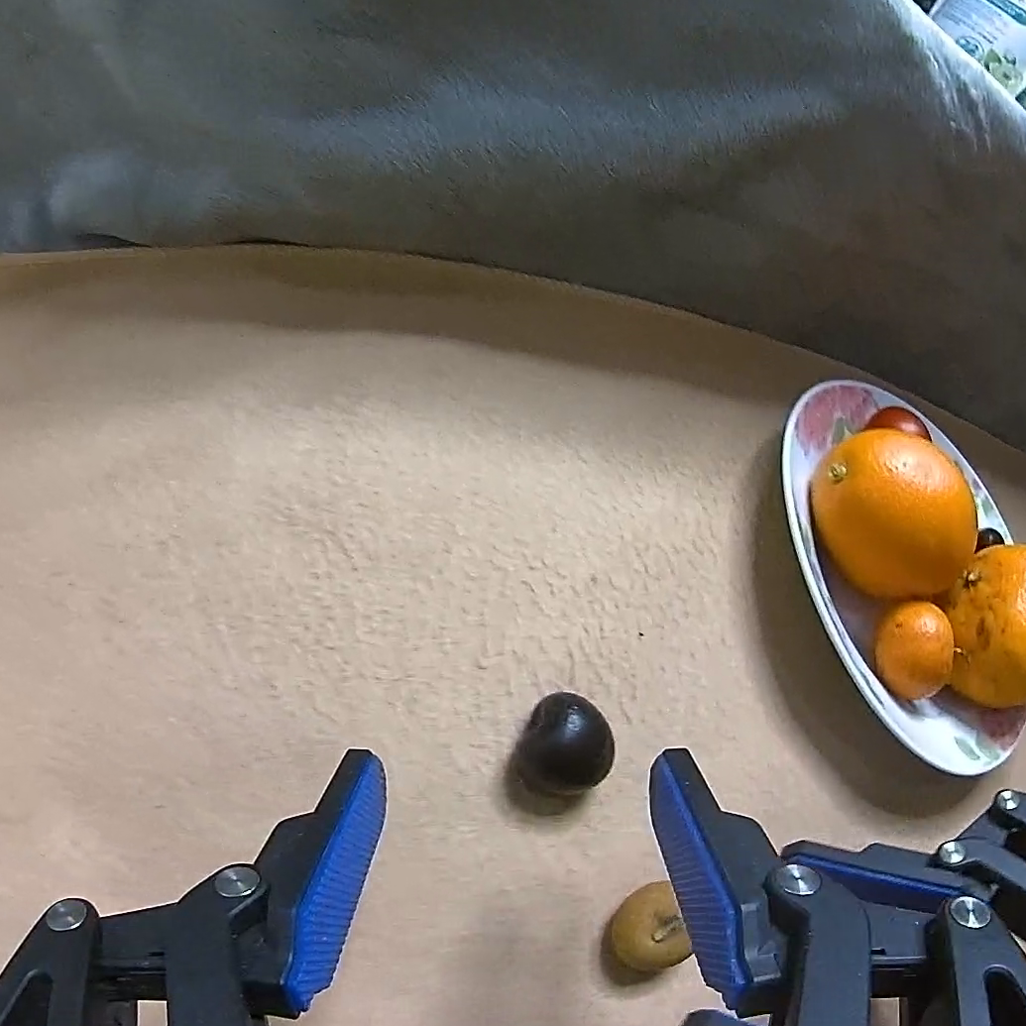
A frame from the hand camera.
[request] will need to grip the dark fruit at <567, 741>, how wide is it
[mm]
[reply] Around 25 millimetres
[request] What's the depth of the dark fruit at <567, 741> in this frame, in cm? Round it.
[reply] Around 15 centimetres
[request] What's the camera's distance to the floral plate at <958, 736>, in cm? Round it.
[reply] Around 20 centimetres
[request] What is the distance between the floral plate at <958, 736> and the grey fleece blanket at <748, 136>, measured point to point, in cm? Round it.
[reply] Around 23 centimetres
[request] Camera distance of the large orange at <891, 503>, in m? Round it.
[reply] Around 0.18 metres
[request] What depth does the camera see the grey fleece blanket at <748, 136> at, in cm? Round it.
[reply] Around 15 centimetres
